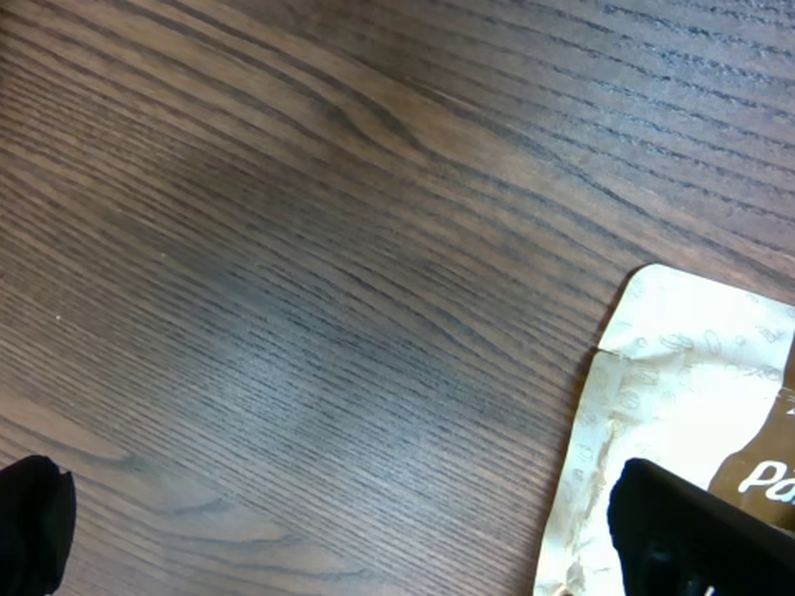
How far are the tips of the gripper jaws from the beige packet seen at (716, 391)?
Approx. 121 mm.
